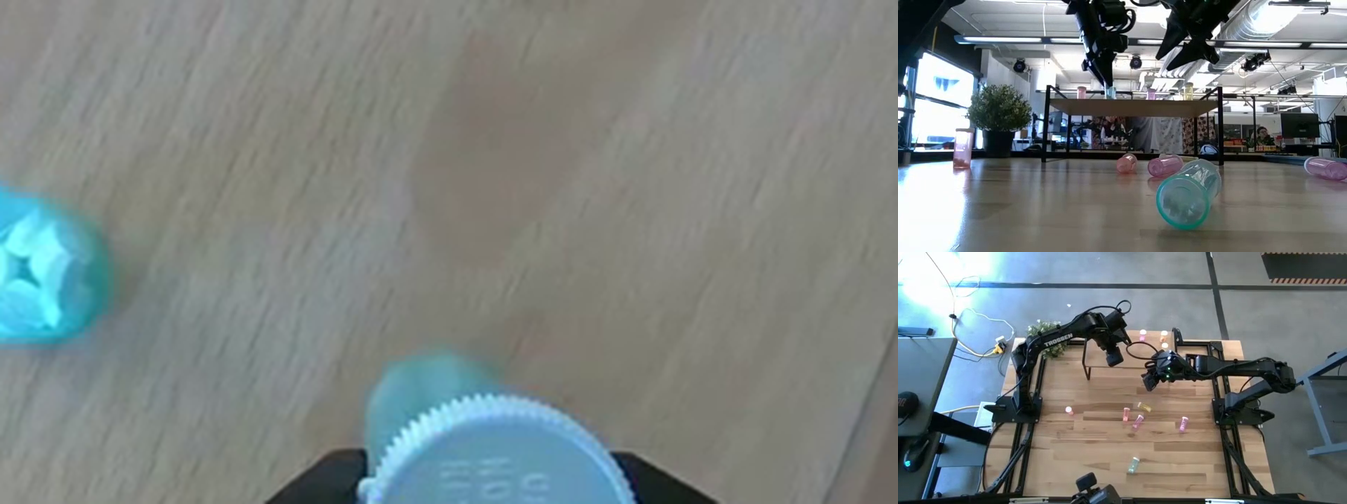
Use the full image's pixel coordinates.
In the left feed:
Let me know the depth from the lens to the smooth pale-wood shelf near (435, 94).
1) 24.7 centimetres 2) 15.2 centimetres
2)
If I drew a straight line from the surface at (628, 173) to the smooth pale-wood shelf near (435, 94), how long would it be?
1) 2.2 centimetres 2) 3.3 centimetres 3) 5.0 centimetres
2)
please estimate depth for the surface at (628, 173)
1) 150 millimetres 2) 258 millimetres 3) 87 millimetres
1)
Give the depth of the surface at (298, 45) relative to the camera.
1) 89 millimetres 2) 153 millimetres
2)
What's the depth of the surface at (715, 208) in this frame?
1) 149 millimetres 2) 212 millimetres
1)
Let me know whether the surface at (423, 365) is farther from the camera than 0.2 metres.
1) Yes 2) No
2)
